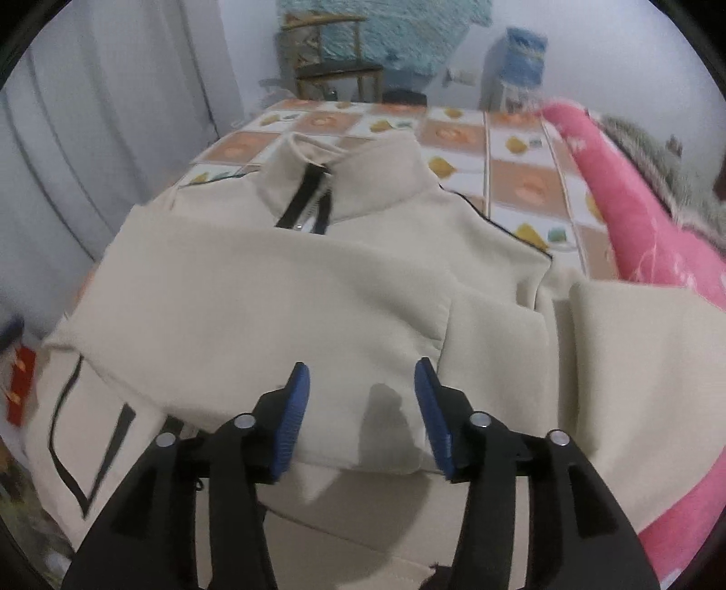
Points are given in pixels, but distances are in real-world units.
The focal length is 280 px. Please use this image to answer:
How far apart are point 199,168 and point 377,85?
3.744ft

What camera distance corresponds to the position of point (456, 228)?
0.210 meters

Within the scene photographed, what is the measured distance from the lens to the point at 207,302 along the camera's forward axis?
0.176 m

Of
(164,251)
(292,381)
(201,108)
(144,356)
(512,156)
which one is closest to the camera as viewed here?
(292,381)

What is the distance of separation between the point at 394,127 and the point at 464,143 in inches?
4.16

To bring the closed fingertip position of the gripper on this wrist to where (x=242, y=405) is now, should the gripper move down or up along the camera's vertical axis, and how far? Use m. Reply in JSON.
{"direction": "down", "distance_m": 0.024}

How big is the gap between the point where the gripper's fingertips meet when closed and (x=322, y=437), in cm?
3.9

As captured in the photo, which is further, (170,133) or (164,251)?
(170,133)

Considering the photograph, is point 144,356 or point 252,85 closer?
point 144,356

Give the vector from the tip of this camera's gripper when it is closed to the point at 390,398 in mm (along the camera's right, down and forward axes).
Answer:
(15, 15, 11)

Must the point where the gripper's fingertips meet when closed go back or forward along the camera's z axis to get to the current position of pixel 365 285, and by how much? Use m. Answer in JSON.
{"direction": "forward", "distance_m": 0.047}

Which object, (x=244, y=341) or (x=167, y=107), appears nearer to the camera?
(x=244, y=341)

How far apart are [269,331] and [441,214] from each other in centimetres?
15.8

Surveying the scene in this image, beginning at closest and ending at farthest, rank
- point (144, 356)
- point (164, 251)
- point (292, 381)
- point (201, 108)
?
point (292, 381)
point (144, 356)
point (164, 251)
point (201, 108)

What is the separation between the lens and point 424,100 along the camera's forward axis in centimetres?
122.6

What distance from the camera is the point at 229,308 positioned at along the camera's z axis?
0.571 feet

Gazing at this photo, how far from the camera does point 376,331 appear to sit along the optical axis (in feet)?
0.538

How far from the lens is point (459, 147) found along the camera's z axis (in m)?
0.312

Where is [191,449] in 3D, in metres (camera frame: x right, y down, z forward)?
(-0.052, 0.046, 0.066)

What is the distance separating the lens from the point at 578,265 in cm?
19.0

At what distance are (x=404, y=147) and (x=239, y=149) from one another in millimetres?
275

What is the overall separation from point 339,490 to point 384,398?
0.186ft

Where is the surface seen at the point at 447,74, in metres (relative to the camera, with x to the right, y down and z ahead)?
(0.547, -1.420, 1.265)

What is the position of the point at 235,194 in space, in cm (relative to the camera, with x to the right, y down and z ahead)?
(-13.1, -11.1, 25.8)

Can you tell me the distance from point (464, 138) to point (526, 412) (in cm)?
35.6

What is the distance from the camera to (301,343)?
0.528 feet

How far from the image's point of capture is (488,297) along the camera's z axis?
0.162 m
